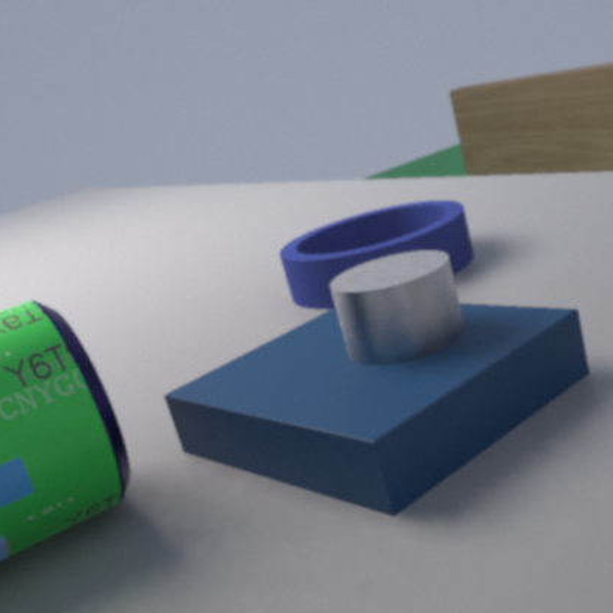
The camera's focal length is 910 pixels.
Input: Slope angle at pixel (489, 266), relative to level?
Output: 0°.
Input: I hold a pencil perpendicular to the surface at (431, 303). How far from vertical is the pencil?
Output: 90°.
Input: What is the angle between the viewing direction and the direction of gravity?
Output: 75°.
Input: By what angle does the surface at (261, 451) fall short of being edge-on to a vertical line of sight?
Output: 0°.
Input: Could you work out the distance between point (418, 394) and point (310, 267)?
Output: 18.6 cm.
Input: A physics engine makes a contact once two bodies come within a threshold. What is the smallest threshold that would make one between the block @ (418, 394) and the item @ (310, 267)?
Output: 6.1 cm.
